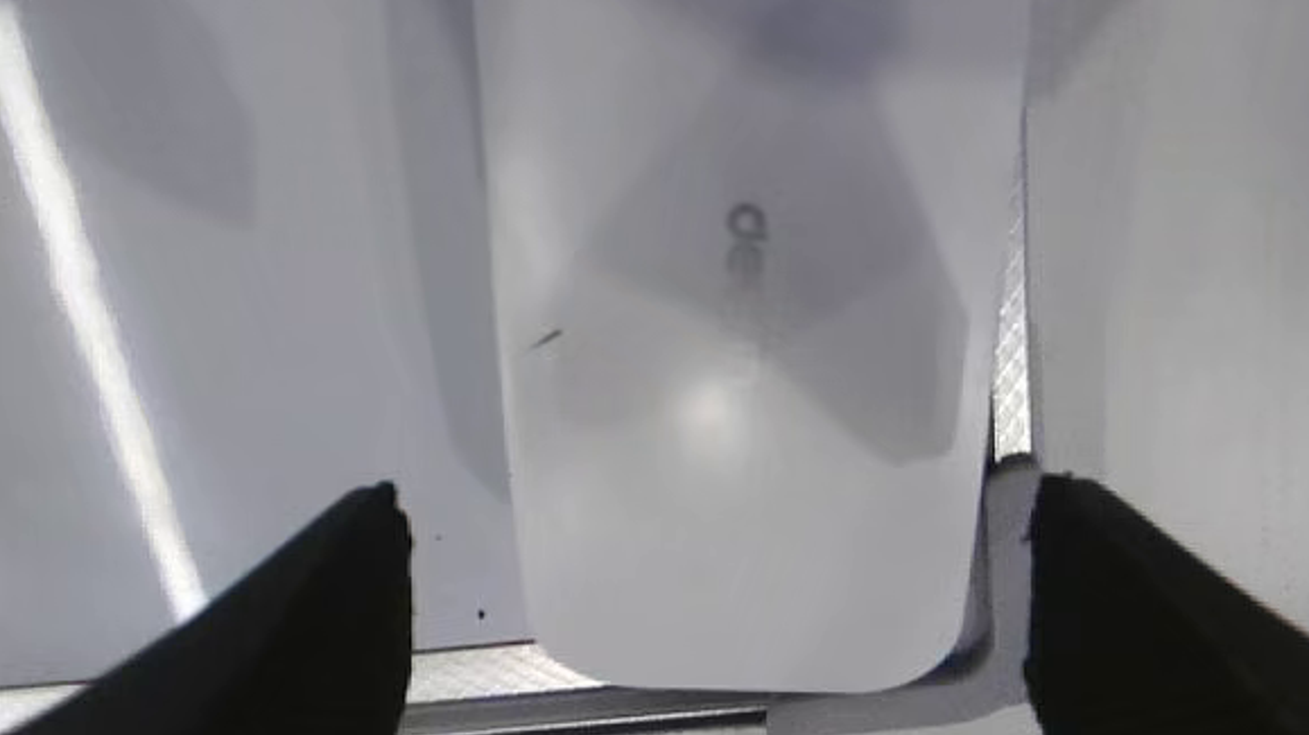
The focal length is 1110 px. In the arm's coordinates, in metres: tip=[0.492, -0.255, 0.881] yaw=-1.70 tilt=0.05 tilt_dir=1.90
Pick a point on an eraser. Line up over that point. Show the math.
Eraser: pixel (742, 317)
Where the gripper would land: (717, 441)
Error right in the image ≈ 0.004 m
Error up in the image ≈ 0.018 m
Image right, in the arm's axes = (cos(yaw), sin(yaw)) = (cos(-1.70), sin(-1.70)) = (-0.129, -0.992)
Image up, in the arm's axes = (-sin(yaw), cos(yaw)) = (0.992, -0.129)
Move = error right * image right + error up * image up = 0.004 * (-0.129, -0.992) + 0.018 * (0.992, -0.129) = (0.017, -0.006) m
New position = tip + move = (0.492, -0.255) + (0.017, -0.006) = (0.509, -0.261) m
Length of the move = sqrt(0.017^2 + (-0.006)^2) = 0.018 m
Lined up already (within 0.02 m)? 0.018 < 0.02, so yes
